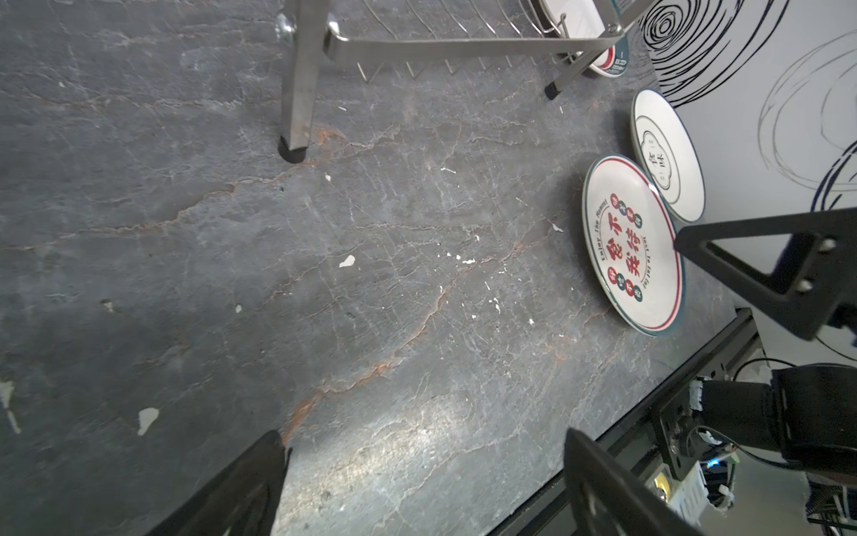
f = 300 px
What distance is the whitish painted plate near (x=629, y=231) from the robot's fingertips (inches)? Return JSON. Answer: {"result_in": 15}
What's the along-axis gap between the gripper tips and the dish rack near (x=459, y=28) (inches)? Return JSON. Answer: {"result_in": 12}
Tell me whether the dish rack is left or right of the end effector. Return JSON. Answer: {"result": "right"}
